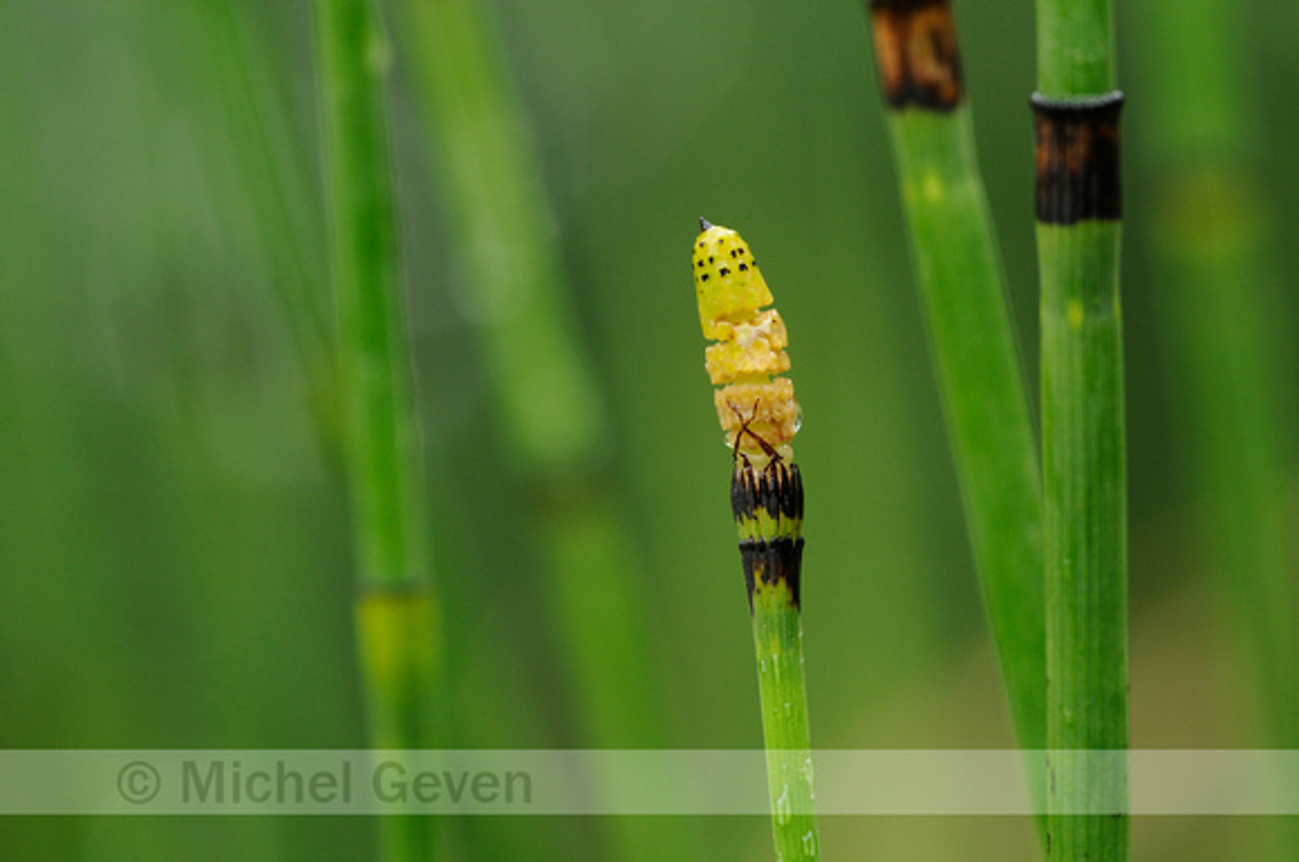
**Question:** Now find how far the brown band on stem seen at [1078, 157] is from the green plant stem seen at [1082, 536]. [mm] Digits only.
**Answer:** 21

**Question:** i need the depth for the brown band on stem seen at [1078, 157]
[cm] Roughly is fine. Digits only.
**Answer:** 12

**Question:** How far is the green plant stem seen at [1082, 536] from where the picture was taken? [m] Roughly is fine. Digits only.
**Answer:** 0.12

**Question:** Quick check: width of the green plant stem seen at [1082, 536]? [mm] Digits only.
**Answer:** 4

